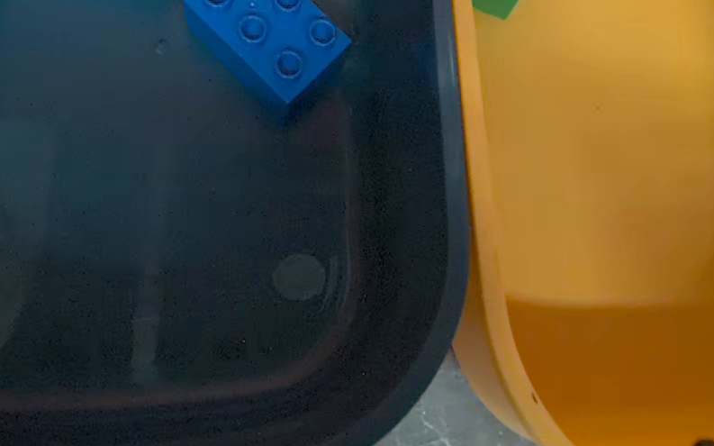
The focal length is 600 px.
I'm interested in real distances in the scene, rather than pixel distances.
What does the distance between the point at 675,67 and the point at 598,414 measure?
0.455 ft

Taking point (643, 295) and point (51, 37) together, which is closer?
point (51, 37)

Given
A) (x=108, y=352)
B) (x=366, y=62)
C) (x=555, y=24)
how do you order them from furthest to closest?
(x=555, y=24) > (x=366, y=62) > (x=108, y=352)

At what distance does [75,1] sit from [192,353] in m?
0.118

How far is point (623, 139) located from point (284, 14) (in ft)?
0.462

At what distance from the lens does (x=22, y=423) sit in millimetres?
178

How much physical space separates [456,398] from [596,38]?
0.480ft

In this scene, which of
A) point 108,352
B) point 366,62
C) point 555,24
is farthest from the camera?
point 555,24

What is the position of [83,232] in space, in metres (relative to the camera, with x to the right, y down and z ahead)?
(-0.084, 0.002, 0.194)

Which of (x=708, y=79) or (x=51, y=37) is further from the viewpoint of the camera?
(x=708, y=79)

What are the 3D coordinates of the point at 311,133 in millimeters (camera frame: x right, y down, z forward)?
(-16, -30, 212)

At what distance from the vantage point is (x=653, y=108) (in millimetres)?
242

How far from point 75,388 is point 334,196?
9.3cm

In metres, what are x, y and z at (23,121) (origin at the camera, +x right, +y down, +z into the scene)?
(-0.106, -0.031, 0.196)

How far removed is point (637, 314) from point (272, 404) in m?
0.133

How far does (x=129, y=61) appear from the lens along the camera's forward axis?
206 millimetres

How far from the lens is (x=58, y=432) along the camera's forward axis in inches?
6.90

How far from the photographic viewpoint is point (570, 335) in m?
0.217

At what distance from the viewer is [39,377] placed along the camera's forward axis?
0.605 feet

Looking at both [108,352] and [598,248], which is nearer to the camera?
[108,352]

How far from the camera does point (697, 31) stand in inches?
10.01

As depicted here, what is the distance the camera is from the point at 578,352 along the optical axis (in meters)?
0.216

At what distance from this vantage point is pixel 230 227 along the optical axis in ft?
0.663
